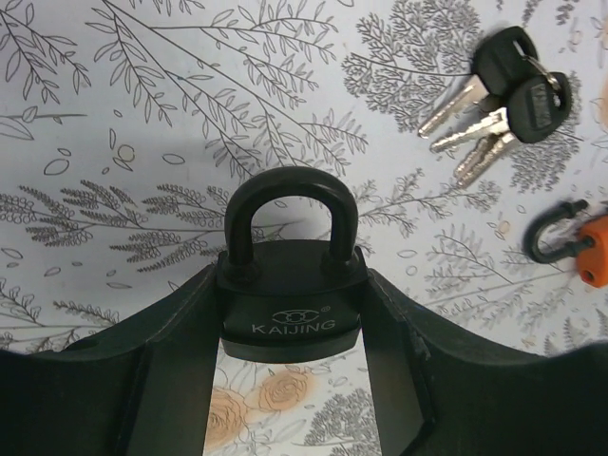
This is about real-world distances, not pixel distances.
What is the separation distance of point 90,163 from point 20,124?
0.023m

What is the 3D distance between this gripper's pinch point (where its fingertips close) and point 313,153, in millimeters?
52

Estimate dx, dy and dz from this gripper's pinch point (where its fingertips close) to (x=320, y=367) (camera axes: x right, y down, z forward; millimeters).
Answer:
(14, 55, 51)

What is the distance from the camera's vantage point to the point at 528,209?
0.696ft

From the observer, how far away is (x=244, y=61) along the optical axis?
0.138 m

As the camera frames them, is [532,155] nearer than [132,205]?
No

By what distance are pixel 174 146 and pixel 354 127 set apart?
0.075 meters

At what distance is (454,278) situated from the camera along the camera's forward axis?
21.1 centimetres

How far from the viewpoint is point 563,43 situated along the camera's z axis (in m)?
0.181

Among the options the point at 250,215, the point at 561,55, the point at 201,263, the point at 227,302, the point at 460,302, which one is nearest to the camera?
the point at 250,215

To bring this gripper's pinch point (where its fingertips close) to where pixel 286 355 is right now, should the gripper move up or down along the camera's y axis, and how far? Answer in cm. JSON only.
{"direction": "down", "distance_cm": 2.8}

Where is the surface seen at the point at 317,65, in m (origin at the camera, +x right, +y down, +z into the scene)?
(0.008, -0.066, 0.146)

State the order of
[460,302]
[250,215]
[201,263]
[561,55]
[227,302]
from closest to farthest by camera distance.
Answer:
[250,215] < [227,302] < [201,263] < [561,55] < [460,302]

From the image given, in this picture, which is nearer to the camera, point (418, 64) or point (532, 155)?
point (418, 64)

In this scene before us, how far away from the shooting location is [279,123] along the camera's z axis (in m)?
0.150

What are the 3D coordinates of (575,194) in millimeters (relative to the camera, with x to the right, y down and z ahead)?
(167, -22, 220)

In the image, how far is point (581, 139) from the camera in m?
0.207

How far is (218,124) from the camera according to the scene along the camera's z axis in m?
0.142

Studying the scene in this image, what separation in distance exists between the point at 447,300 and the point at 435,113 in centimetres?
10.7

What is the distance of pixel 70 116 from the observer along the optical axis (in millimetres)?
126

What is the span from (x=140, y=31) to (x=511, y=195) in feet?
0.639

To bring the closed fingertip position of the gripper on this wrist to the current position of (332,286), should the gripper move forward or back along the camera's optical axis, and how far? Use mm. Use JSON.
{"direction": "back", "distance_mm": 24}

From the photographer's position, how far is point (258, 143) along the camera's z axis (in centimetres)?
15.0

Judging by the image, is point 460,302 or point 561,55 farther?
point 460,302

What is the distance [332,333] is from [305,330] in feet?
0.038

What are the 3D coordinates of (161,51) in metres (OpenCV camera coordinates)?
(-0.047, -0.062, 0.128)
